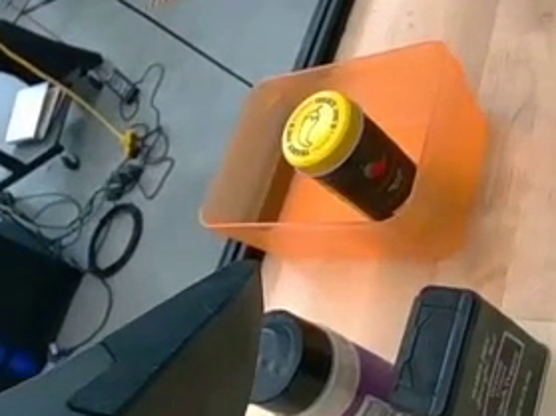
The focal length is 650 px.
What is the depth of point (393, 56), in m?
0.416
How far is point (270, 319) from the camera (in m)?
0.295
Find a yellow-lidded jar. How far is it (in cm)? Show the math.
Pixel: (335, 142)
Edges: (324, 186), (374, 124)
Size in pixels = sqrt((374 - 324)^2 + (186 - 124)^2) = 80 px
Real size ≈ 4.4 cm
Depth = focal length * real size / size in pixels = 650 * 4.4 / 80 = 35.8 cm
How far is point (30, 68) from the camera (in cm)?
287.6
